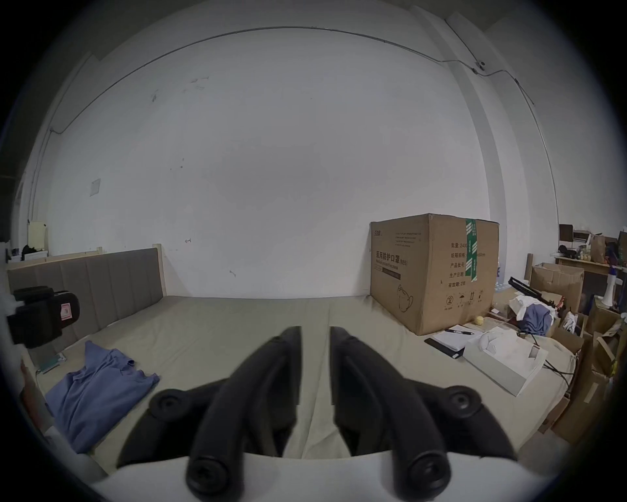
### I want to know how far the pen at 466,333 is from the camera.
54.2 centimeters.

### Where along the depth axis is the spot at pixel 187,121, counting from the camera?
98.2 centimeters.

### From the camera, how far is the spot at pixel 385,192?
118.7 centimeters.

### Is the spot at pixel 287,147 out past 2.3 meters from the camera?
Nope.

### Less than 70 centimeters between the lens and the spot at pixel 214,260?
Nope.

